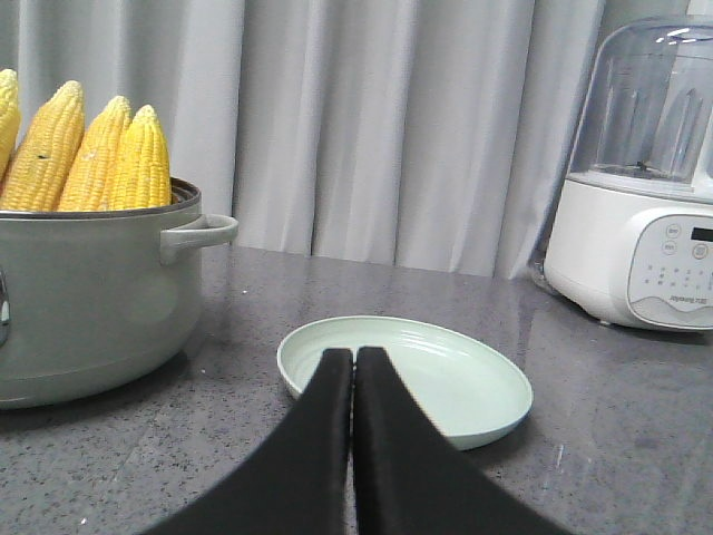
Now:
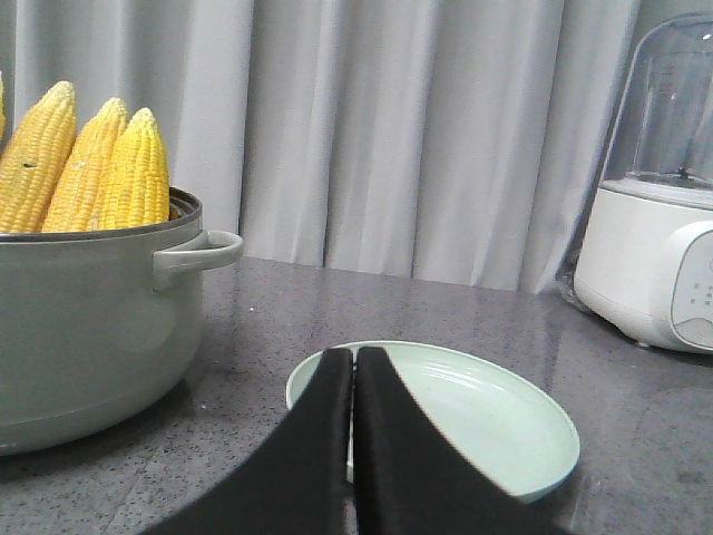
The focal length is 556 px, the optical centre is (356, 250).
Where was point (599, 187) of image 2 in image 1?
[566, 179]
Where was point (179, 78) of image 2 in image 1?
[174, 77]
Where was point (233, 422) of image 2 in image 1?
[230, 384]
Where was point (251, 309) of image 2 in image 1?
[244, 291]
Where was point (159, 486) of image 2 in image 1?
[168, 432]
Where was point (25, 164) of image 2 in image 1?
[39, 156]
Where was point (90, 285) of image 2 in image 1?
[107, 258]
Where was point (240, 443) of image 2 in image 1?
[236, 399]
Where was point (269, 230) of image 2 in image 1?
[259, 220]
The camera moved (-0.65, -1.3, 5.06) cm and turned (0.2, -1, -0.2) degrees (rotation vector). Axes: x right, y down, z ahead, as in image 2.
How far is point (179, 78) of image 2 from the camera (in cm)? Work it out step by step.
In image 1: (174, 77)
Lens distortion: small
With the camera's turn undone = (174, 77) rotated by (-0.2, 1, 0.2) degrees = (185, 79)
Parallax in x = 185 - 179 = 6 px, too small to triangulate
Estimated depth ~ 74.7 cm
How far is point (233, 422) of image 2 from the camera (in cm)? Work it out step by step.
In image 1: (230, 384)
Lens distortion: small
With the camera's turn undone = (230, 384) rotated by (-0.2, 1, 0.2) degrees = (240, 385)
Parallax in y = 385 - 422 = -37 px
Pixels from centre = 385 - 250 = 135 px
Depth = (focal length * move down - pixels from centre * move ahead) / parallax = (556 * (-1.3) - 135 * 5.06) / (-37) = (-722.8 - 683.1) / (-37) = -1405.9 / (-37) = 38.0 cm
